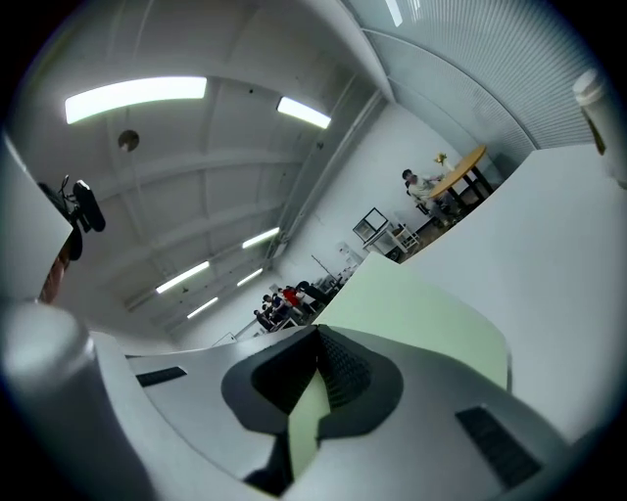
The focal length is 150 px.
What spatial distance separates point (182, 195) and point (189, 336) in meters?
5.04

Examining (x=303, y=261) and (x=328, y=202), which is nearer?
(x=328, y=202)

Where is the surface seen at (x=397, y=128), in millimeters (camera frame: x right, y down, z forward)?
(1690, -2624, 2370)

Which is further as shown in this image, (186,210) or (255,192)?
(255,192)

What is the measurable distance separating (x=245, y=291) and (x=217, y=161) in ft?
15.82

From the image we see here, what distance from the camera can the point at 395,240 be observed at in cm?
285.5

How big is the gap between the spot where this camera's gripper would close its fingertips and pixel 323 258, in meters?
4.99

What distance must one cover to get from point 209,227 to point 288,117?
2.89m

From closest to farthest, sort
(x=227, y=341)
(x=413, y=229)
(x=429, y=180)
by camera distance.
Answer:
(x=429, y=180) → (x=413, y=229) → (x=227, y=341)

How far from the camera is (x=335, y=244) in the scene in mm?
4579

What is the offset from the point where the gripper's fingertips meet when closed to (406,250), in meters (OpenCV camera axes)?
(1.848, -0.085, 2.710)

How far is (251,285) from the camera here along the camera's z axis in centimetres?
574.0

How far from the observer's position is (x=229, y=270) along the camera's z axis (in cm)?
490.4

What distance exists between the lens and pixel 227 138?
1933mm

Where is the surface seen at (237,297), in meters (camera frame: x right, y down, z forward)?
(-3.130, 1.790, 5.303)

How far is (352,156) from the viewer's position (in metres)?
3.21

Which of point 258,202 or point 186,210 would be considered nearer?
point 186,210

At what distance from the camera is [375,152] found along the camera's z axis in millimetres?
2870

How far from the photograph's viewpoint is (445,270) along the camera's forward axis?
0.50 metres

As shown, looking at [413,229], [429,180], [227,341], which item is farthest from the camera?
[227,341]

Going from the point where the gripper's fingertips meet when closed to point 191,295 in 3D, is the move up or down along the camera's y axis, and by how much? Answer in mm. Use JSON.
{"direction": "down", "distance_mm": 1345}

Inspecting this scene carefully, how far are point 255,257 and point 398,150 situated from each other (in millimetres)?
5803

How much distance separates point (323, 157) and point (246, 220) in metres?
2.77

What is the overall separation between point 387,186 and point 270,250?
171.00 inches

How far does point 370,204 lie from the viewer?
3.48m

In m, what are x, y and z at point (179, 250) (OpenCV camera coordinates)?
(-3.141, -0.058, 2.682)

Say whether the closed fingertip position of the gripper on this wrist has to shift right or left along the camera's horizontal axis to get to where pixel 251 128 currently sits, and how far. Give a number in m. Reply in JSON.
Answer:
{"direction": "left", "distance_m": 1.185}
